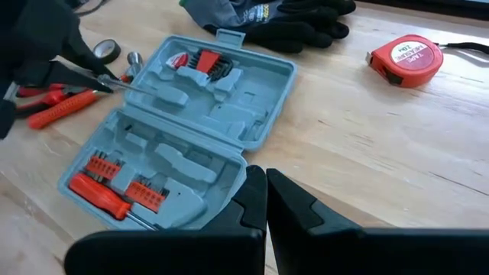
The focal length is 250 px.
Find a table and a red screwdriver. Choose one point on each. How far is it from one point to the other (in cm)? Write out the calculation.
Table: pixel (344, 145), depth: about 26.4 cm
Red screwdriver: pixel (100, 194), depth: about 27.4 cm
Difference across the image: about 27.4 cm
Depth difference = 27.4 - 26.4 = 1.0 cm
Total distance = sqrt(difference across the image^2 + depth difference^2) = sqrt(27.4^2 + 1.0^2) = 27.4 cm
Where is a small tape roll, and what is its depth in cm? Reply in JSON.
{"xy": [108, 52], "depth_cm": 40.0}
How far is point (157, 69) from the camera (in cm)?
35.0
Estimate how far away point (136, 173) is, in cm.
28.4
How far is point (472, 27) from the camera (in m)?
0.294
